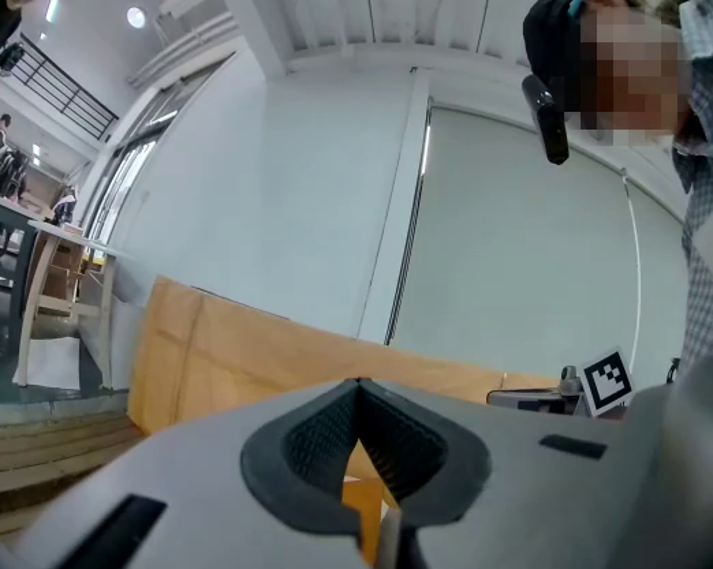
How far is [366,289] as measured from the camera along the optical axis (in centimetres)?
74.7

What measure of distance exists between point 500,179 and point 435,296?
76.6cm

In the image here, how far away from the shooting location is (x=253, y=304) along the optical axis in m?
0.800

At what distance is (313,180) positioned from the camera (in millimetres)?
877

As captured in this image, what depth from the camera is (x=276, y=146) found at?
96.0cm

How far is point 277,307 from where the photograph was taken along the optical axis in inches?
30.87

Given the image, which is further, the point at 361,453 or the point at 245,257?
the point at 245,257

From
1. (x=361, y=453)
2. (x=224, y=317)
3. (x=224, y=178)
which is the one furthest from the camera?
(x=224, y=178)

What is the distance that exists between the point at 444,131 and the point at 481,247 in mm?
758

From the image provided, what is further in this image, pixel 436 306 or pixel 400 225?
pixel 436 306

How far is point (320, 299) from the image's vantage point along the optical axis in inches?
30.18

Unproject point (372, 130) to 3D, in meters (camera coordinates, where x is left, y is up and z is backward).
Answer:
(-0.082, 0.781, -0.895)

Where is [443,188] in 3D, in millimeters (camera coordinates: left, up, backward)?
(-441, 483, -946)

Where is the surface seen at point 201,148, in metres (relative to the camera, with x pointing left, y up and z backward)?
(1.106, 0.976, -1.093)

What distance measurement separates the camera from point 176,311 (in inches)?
29.52

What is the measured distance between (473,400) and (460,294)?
44.3cm

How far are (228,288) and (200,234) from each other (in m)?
0.400

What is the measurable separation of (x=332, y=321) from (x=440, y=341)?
0.464m

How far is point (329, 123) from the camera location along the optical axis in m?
0.941

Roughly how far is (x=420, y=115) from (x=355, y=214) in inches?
27.74

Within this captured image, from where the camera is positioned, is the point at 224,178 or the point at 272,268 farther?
the point at 224,178

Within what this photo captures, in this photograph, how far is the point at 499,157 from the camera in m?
0.937

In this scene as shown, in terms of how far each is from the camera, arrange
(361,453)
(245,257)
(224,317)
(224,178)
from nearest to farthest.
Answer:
1. (361,453)
2. (224,317)
3. (245,257)
4. (224,178)
